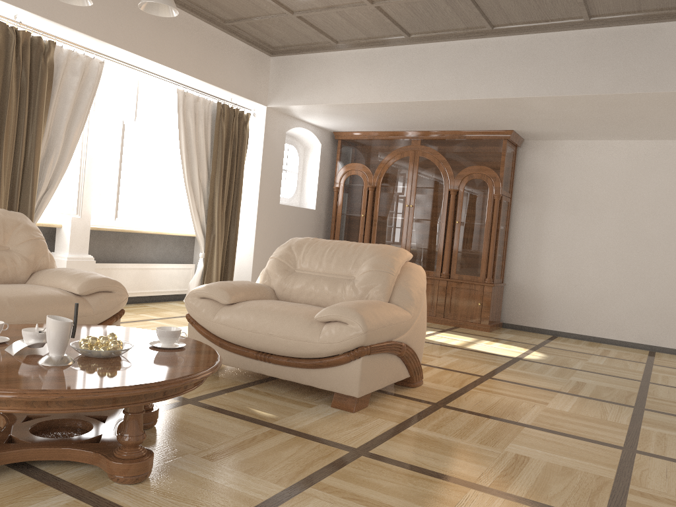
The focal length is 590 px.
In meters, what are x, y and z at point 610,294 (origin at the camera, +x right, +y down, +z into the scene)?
(3.07, 0.47, 6.61)

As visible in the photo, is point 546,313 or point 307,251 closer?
point 307,251

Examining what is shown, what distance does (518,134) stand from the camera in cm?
680

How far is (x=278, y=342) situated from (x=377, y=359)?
0.57m

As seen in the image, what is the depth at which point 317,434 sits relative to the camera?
272cm

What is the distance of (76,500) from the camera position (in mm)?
1882

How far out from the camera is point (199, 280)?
611 centimetres

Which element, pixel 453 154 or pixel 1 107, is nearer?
pixel 1 107

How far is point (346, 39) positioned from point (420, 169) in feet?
6.41

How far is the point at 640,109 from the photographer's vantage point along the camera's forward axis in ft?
17.1

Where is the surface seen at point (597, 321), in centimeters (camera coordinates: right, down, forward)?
(295, 78, 667)

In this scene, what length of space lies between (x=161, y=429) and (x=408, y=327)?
1601 millimetres

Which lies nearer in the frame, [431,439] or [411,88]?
[431,439]

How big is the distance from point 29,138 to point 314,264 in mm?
2361

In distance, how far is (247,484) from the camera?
6.95 ft

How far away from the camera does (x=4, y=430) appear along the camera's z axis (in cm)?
219

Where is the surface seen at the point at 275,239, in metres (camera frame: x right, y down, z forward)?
(-0.74, -0.16, 6.95)

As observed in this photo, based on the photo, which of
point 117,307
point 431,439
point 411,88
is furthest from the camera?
point 411,88

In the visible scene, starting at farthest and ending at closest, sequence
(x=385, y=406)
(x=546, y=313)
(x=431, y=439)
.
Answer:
(x=546, y=313) > (x=385, y=406) > (x=431, y=439)

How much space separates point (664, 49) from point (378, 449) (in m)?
4.02

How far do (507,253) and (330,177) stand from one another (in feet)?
8.28

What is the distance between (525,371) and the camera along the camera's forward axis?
4.61m

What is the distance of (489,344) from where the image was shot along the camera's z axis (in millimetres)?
5765
